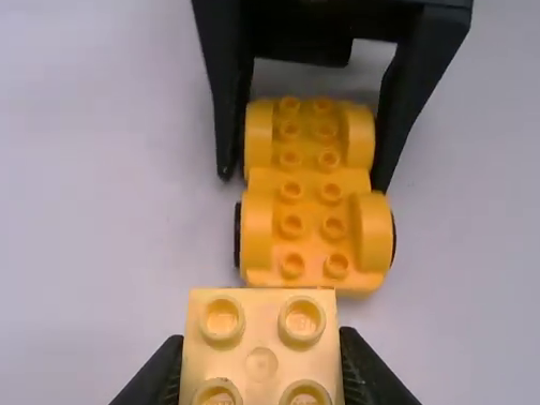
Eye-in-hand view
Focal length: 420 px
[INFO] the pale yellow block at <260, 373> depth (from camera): 8.2 centimetres
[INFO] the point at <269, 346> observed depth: 8.5 centimetres
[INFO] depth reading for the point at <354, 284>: 15.3 centimetres
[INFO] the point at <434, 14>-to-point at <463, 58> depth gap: 9.6 centimetres
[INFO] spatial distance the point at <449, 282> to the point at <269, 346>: 11.8 centimetres
